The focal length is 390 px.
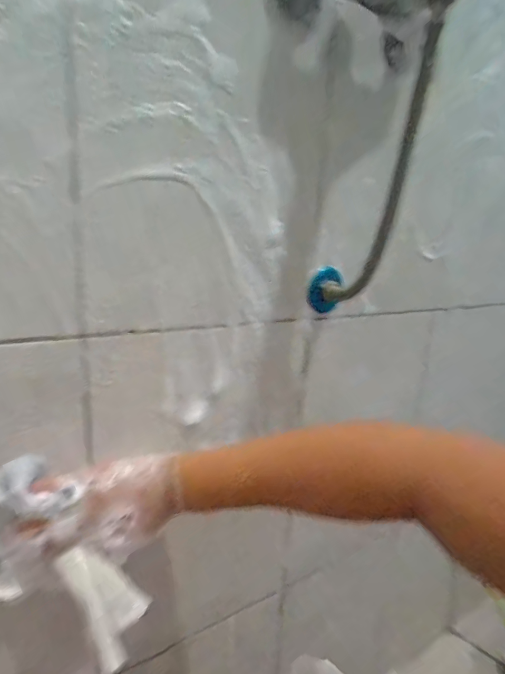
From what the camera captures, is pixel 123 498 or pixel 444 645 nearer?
pixel 123 498

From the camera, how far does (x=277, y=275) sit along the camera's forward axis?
421mm

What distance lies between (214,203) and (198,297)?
0.09 metres

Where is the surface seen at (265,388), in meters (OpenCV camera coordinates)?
(0.016, 0.059, 0.450)

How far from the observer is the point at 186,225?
1.179 feet

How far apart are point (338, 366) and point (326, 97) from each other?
302 millimetres

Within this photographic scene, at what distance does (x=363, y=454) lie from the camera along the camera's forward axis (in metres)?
0.31

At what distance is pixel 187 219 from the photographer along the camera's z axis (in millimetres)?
359

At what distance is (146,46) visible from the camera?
0.31 metres

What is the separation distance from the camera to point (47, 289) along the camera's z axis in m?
0.31

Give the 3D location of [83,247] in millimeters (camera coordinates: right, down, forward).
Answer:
(-138, -73, 317)

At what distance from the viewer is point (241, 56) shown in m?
0.34

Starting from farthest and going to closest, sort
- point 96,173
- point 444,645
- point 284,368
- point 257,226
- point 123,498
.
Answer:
1. point 444,645
2. point 284,368
3. point 257,226
4. point 123,498
5. point 96,173

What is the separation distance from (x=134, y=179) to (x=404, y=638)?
3.247 feet

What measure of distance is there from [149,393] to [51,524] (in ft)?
0.43

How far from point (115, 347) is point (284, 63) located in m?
0.31

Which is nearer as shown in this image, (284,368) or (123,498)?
(123,498)

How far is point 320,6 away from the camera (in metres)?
0.36

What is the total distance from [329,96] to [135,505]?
17.38 inches

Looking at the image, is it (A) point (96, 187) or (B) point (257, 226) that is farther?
(B) point (257, 226)

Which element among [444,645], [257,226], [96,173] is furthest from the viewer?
[444,645]

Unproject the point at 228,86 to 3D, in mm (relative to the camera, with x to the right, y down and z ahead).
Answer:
(-21, -224, 348)

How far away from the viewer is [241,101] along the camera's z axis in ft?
1.17
